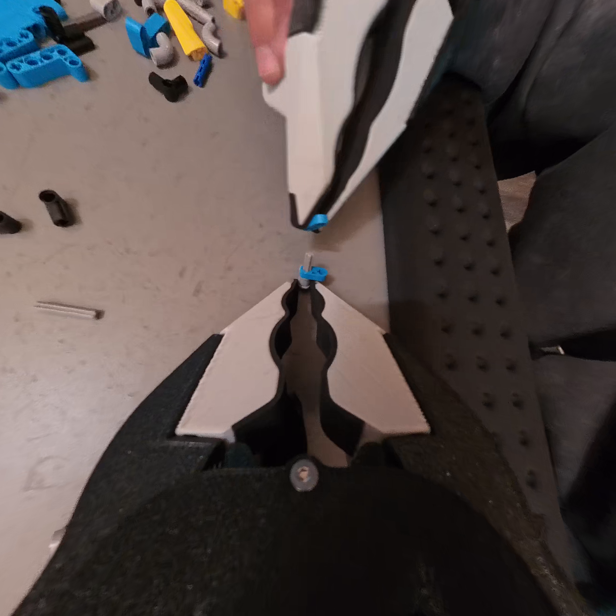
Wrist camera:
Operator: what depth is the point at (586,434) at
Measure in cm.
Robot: Roughly 21.6 centimeters.
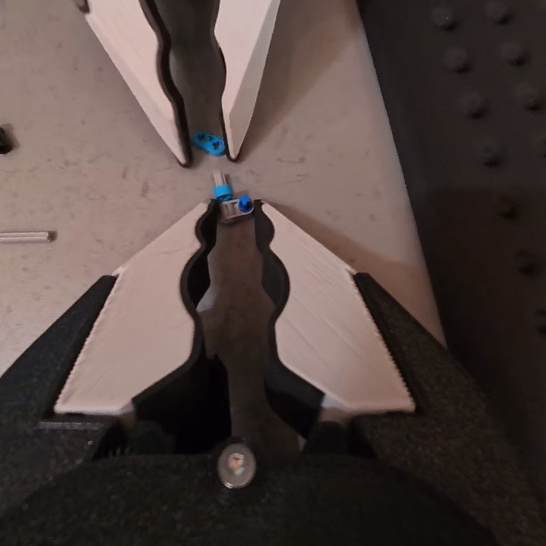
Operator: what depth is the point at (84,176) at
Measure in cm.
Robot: Roughly 15.0 centimeters.
